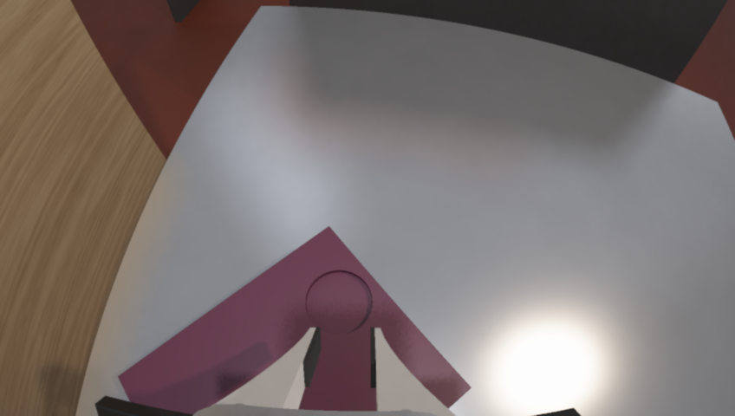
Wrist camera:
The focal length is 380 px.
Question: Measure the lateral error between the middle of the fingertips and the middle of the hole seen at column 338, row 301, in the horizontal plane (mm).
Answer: 28

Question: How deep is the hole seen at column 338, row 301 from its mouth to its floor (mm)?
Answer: 4

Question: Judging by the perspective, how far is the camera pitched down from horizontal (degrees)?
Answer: 61

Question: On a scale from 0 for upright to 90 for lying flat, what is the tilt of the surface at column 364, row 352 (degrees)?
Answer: 90

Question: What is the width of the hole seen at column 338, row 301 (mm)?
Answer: 36

